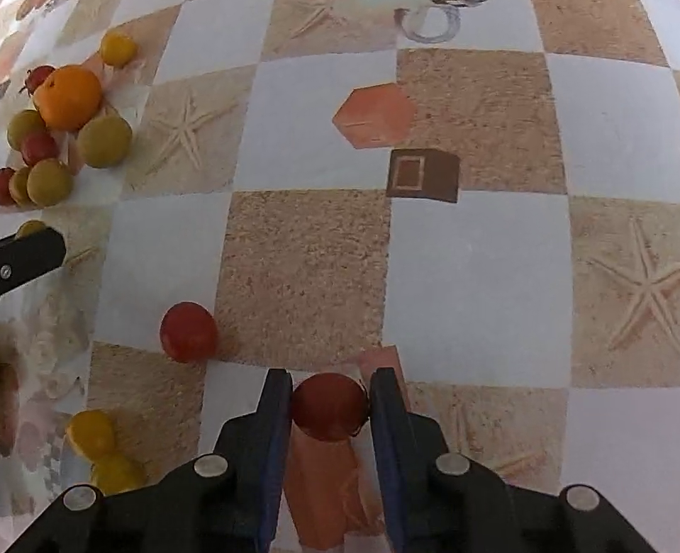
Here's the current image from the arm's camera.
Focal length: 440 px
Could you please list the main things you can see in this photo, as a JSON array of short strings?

["black gripper", "small round red objects", "small round yellow objects", "checkered tablecloth with starfish and printed fruit", "reddish hexagonal flat piece", "brown square-patterned piece"]

What's the depth to point <74, 169> in cm?

Approximately 19.9 centimeters.

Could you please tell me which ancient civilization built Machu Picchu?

The Inca civilization

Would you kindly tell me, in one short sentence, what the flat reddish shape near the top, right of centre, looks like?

It looks like a flat, reddish-orange hexagon.

Can you tell how far the loose red tomato at <188, 332> is from the camera in cm?

I'd say 14.2 centimeters.

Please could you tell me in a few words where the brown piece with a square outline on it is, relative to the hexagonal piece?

Next to it, just below and to the right

